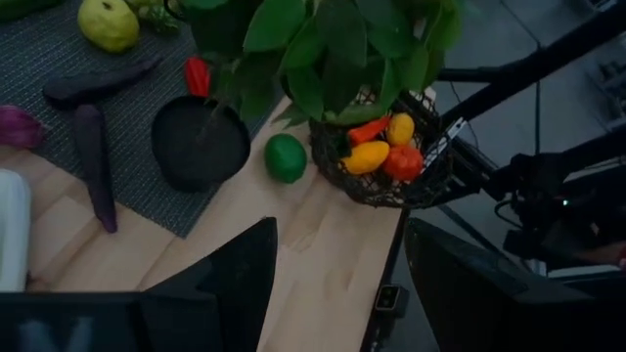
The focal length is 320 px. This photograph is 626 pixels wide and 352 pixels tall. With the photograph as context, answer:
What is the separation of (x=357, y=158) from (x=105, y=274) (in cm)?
41.3

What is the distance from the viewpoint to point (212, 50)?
16.8 cm

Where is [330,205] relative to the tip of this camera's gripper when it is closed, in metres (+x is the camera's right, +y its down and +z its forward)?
(0.017, 0.030, 0.466)

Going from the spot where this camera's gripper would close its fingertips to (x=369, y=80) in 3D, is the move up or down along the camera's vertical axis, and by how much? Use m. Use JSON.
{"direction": "up", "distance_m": 0.073}

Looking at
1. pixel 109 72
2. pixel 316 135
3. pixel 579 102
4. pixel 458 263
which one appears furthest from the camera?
pixel 579 102

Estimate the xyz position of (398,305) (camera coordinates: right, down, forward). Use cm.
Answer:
(13.5, 20.5, 51.2)

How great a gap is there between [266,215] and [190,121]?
0.607 ft

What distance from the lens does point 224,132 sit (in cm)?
41.7

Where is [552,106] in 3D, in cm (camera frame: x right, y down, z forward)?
(270.7, -83.4, 357.8)

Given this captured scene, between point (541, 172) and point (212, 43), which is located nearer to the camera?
point (212, 43)

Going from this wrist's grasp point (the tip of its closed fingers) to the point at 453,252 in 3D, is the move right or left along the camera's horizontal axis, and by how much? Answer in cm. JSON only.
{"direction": "right", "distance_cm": 2.4}

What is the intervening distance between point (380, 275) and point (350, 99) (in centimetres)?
47.3

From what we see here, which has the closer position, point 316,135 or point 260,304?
point 260,304

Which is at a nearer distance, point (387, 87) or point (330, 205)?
point (387, 87)

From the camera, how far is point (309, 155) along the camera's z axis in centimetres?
59.0

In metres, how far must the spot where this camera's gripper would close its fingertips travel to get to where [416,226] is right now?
0.024

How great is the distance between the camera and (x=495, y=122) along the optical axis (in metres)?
2.769

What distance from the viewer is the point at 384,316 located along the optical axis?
1.707ft

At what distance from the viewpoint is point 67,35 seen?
1.477 ft

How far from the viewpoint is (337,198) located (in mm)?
590

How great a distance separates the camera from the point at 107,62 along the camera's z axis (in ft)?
1.525

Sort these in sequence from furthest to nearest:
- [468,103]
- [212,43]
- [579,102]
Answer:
[579,102], [468,103], [212,43]

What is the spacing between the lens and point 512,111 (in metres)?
3.015

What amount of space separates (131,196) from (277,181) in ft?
0.710

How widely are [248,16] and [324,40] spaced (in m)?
0.038

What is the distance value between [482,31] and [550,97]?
1173mm

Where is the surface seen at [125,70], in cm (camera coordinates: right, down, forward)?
(-27.3, -15.6, 45.1)
